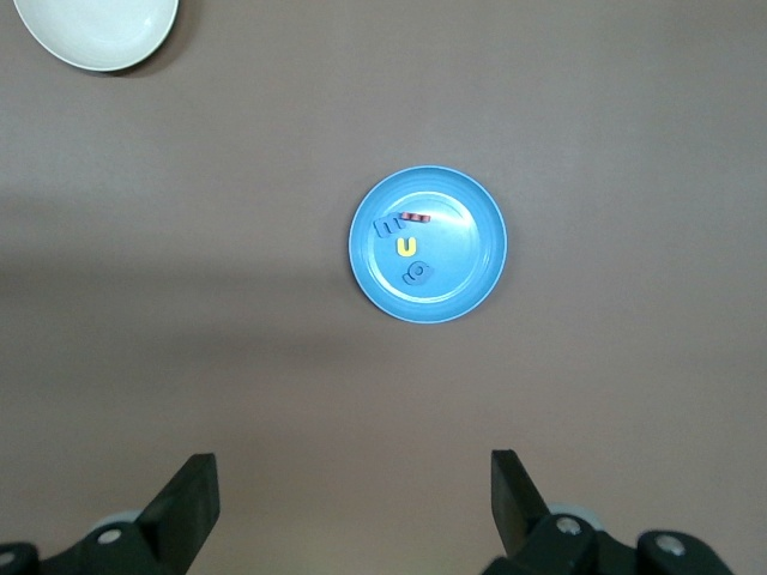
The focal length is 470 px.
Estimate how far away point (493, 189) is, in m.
0.593
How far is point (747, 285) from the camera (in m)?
0.606
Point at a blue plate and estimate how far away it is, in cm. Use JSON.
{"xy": [427, 236], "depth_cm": 59.7}
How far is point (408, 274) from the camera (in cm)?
60.3
